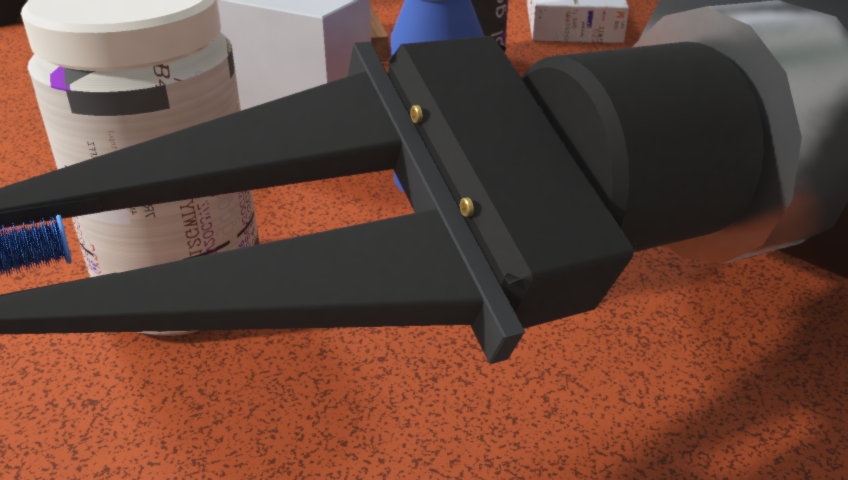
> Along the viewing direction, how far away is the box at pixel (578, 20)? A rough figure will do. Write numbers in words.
Fifty-eight centimetres
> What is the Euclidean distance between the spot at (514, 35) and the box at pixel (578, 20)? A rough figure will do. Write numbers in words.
Five centimetres
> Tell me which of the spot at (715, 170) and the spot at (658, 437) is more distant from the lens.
The spot at (658, 437)
